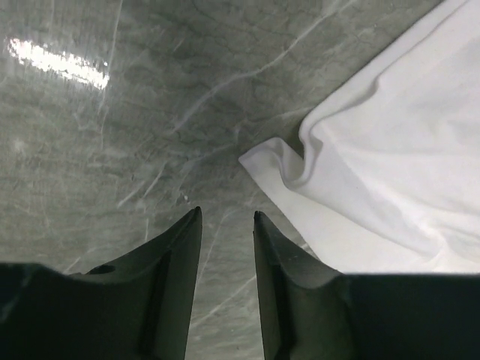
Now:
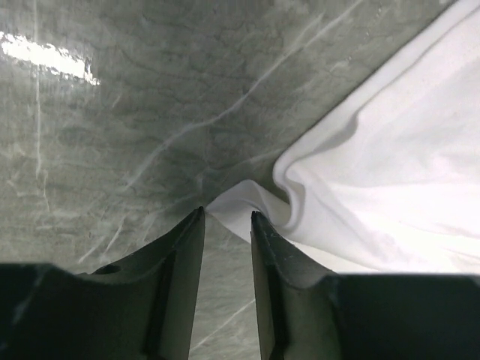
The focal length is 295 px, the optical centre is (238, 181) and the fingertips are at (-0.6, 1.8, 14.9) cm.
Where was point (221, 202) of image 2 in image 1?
[252, 156]
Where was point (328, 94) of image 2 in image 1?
[354, 58]
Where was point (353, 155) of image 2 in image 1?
[372, 116]
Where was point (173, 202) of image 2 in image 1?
[211, 151]
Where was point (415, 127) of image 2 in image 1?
[426, 95]
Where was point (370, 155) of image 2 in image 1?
[387, 118]
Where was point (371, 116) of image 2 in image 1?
[389, 82]
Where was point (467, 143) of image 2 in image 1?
[471, 111]
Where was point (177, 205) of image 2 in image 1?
[213, 154]
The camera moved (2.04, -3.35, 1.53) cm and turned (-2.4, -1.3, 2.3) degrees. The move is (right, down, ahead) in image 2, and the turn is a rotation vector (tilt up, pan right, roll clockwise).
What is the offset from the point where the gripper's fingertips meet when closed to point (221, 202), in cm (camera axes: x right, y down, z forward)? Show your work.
Match in image 1: (252, 156)
Lens distortion: small
Corrected for the turn = (252, 156) rotated by (2.4, 1.3, -2.3) degrees = (258, 143)
Parallax in y = 143 − 202 = -59 px
Pixels from centre = 143 − 181 = -38 px
Depth = (focal length × move down − pixels from centre × move ahead) / parallax = (295 × (-3.35) − (-38) × 1.53) / (-59) = (-988.25 − (-58.14)) / (-59) = -930.11 / (-59) = 15.8 cm
Right of the camera = (x − centre x) × depth / focal length = (221 − 238) × 15.8 / 295 = -0.9 cm
Down from the camera = (y − centre y) × depth / focal length = (202 − 181) × 15.8 / 295 = 1.1 cm
From the fingertips = (right, down, depth) − fingertips = (-0.9, 1.1, 15.8) − (-0.6, 1.8, 14.9) = (-0.3, -0.7, 0.9) cm
Between the fingers? maybe
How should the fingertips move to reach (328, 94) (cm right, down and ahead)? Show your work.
Match in image 1: (354, 58)
Lens distortion: small
Corrected for the turn = (354, 58) rotated by (2.4, 1.3, -2.3) degrees = (359, 37)
Parallax in y = 37 − 94 = -57 px
Pixels from centre = 37 − 181 = -144 px
Depth = (focal length × move down − pixels from centre × move ahead) / parallax = (295 × (-3.35) − (-144) × 1.53) / (-57) = (-988.25 − (-220.32)) / (-57) = -767.93 / (-57) = 13.5 cm
Right of the camera = (x − centre x) × depth / focal length = (328 − 238) × 13.5 / 295 = 4.1 cm
Down from the camera = (y − centre y) × depth / focal length = (94 − 181) × 13.5 / 295 = -4.0 cm
From the fingertips = (right, down, depth) − fingertips = (4.1, -4.0, 13.5) − (-0.6, 1.8, 14.9) = (4.7, -5.8, -1.4) cm
Between the fingers? no
